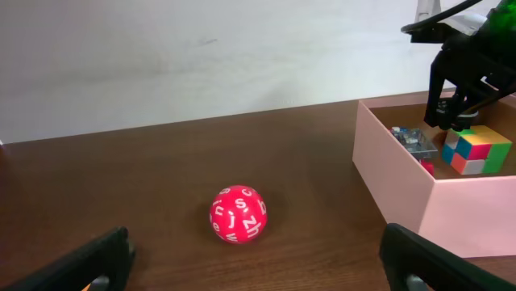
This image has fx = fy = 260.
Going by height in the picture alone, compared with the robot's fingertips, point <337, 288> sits lower.
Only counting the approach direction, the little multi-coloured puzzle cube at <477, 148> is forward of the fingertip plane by 0.235 metres.
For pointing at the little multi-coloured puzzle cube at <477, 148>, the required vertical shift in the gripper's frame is down.
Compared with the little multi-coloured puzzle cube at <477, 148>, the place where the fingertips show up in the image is lower.
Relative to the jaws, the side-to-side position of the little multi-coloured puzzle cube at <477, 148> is 0.288 metres right.
